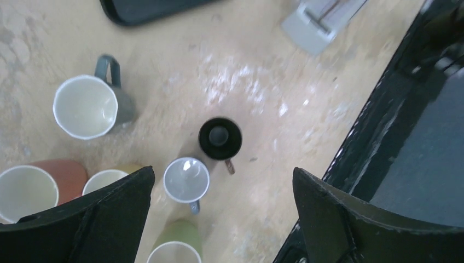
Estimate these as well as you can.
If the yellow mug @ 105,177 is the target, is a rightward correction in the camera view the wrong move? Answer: yes
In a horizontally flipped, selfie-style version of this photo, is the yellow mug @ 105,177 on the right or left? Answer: right
